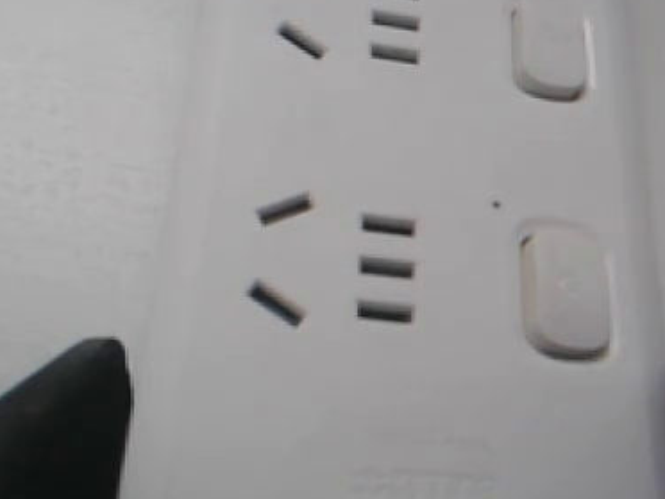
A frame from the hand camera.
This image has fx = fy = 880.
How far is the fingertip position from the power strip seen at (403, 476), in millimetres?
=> roughly 31 millimetres
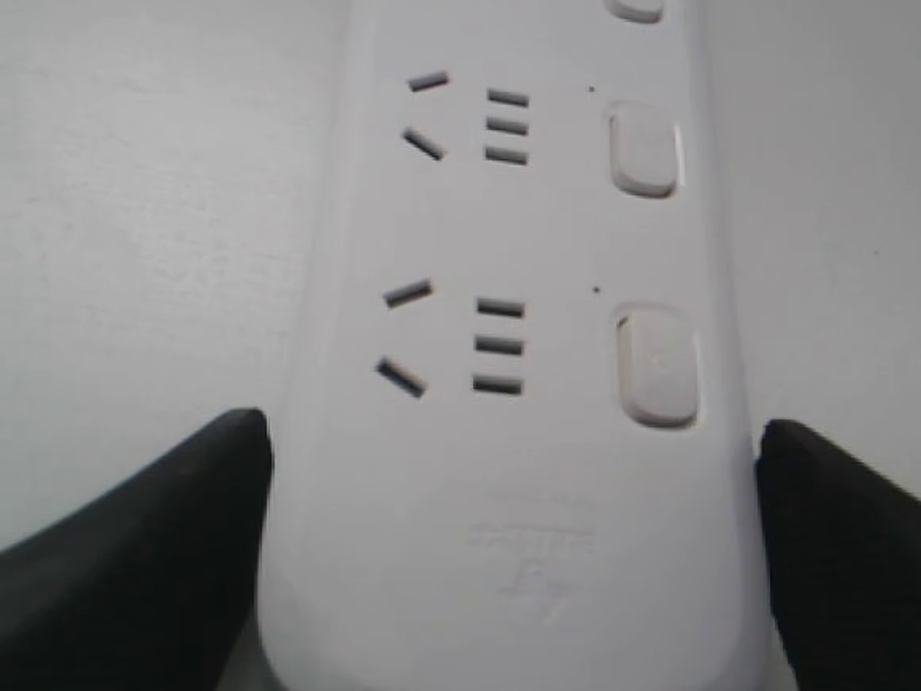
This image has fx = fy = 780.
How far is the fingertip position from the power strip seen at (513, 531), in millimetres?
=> roughly 30 millimetres
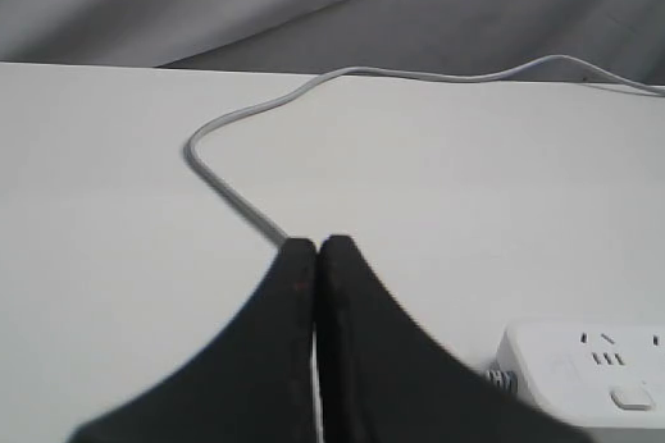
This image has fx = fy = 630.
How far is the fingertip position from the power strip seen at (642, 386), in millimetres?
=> roughly 259 millimetres
